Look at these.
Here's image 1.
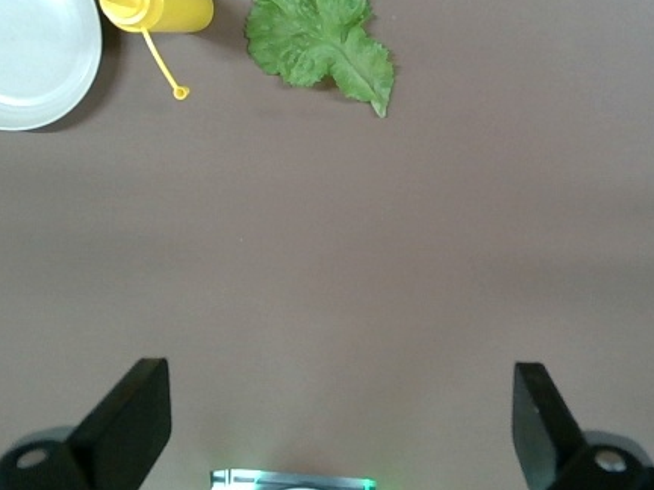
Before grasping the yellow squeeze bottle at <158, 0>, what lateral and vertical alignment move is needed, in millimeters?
158 mm to the left and 149 mm up
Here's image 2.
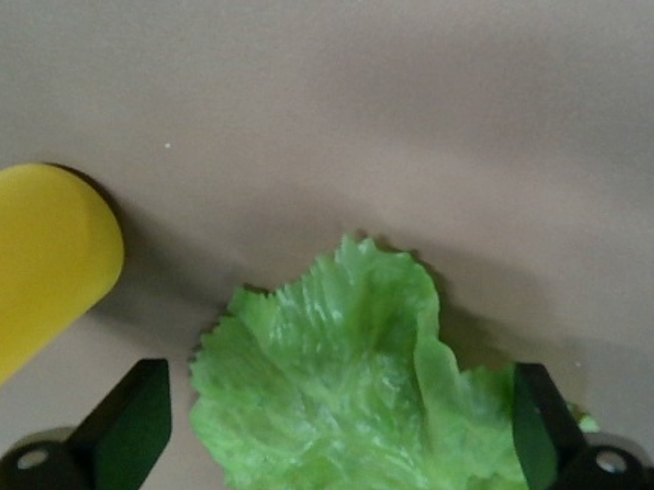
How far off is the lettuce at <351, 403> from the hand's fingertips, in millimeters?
8 mm
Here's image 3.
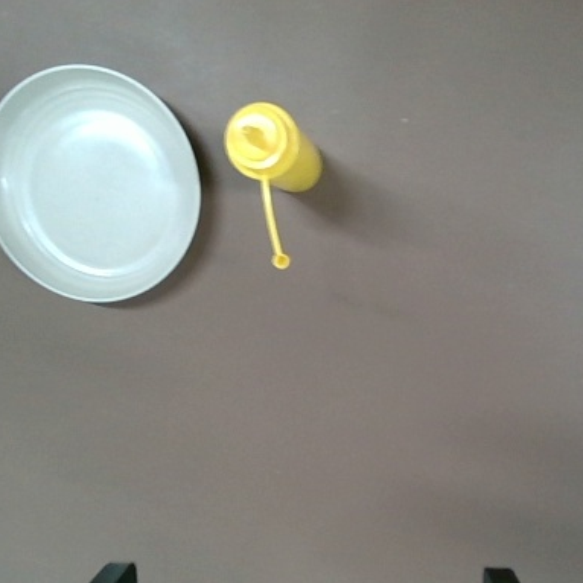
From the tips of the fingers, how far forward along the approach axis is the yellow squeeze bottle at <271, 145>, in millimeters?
229 mm
